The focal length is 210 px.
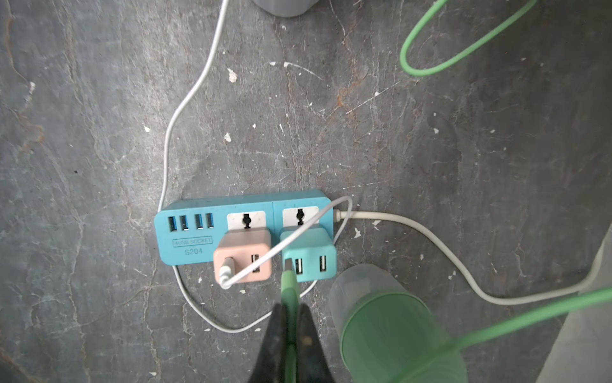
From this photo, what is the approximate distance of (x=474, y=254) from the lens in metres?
0.262

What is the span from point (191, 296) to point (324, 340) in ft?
0.532

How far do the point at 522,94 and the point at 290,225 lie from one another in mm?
281

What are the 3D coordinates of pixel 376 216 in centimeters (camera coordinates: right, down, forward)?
(8.8, 2.4, 23.1)

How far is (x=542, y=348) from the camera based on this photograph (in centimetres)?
30.9

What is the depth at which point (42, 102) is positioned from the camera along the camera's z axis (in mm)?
179

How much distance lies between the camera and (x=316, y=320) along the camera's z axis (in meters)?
0.254

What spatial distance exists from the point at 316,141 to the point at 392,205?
10.8cm

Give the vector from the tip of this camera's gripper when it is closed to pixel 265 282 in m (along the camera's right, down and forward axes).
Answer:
(-0.033, 0.043, 0.141)

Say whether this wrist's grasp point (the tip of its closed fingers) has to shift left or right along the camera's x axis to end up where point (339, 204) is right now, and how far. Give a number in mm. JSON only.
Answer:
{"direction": "right", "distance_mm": 47}

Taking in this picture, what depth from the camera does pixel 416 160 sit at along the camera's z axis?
0.752 ft

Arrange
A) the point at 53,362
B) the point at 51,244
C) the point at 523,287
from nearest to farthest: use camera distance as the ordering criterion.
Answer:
the point at 51,244 → the point at 53,362 → the point at 523,287

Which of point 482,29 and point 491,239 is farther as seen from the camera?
point 491,239

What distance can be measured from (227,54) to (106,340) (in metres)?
0.298

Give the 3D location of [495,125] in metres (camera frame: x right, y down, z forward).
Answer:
(0.219, -0.067, 0.233)

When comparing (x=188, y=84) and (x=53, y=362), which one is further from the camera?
(x=53, y=362)

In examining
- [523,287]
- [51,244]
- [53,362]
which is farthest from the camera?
[523,287]

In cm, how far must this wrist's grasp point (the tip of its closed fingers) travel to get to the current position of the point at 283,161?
14.2

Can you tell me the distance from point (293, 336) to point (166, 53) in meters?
0.220

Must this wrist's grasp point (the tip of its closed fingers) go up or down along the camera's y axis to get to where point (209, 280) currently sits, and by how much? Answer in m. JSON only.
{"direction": "down", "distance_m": 0.037}

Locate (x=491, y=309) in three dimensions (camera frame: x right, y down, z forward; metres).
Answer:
(0.261, 0.144, 0.282)

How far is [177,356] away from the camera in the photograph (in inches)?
9.49

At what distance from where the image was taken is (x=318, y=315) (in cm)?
25.3

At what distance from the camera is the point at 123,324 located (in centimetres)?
22.6

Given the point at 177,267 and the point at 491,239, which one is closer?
the point at 177,267

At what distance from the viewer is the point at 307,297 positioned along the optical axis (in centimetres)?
24.6

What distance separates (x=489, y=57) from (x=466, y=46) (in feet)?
0.093
